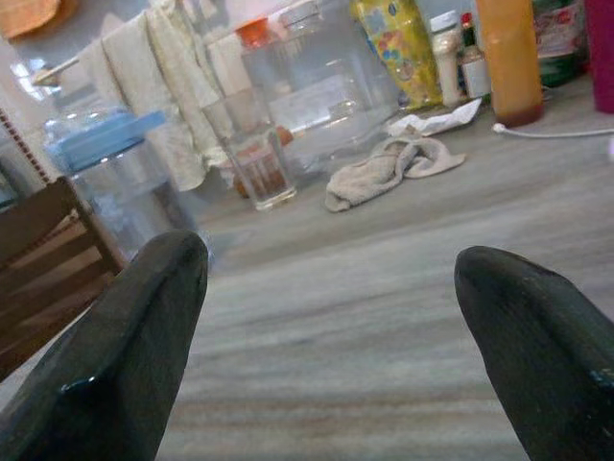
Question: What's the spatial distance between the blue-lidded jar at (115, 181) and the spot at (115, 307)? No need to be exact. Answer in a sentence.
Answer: A straight line from the blue-lidded jar at (115, 181) to the spot at (115, 307) would be 337 millimetres long.

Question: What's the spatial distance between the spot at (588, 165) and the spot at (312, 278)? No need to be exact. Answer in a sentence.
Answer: A straight line from the spot at (588, 165) to the spot at (312, 278) would be 240 millimetres long.

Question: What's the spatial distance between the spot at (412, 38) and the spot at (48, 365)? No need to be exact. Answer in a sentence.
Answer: A straight line from the spot at (412, 38) to the spot at (48, 365) would be 654 millimetres long.

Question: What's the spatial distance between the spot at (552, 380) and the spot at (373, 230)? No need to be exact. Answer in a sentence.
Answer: A straight line from the spot at (552, 380) to the spot at (373, 230) would be 293 millimetres long.

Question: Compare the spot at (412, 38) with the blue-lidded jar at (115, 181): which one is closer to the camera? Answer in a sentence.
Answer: Of the two, the spot at (412, 38) and the blue-lidded jar at (115, 181), the one nearest the camera is the blue-lidded jar at (115, 181).

